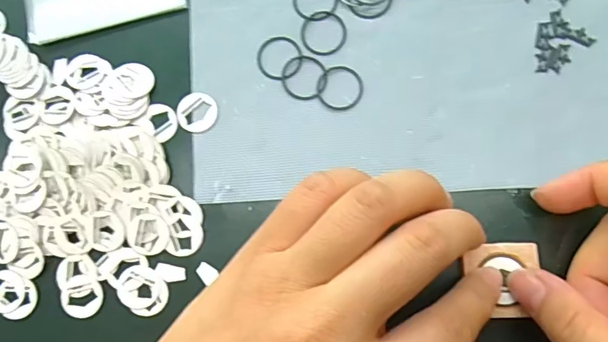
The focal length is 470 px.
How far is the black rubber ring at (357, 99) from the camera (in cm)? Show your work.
Opposite edges: (315, 88), (364, 88)
Actual span ~ 2.1 cm
Span in pixels = 364 - 315 = 49 px
Distance from the camera = focal length * actual span / span in pixels = 470 * 2.1 / 49 = 20.1 cm
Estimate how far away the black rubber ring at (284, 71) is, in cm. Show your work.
Opposite edges: (256, 59), (301, 59)
Actual span ~ 2.0 cm
Span in pixels = 301 - 256 = 45 px
Distance from the camera = focal length * actual span / span in pixels = 470 * 2.0 / 45 = 20.9 cm
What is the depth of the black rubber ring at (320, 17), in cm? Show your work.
Opposite edges: (300, 34), (347, 33)
Actual span ~ 2.1 cm
Span in pixels = sqrt((347 - 300)**2 + (34 - 33)**2) = 47 px
Distance from the camera = focal length * actual span / span in pixels = 470 * 2.1 / 47 = 21.0 cm
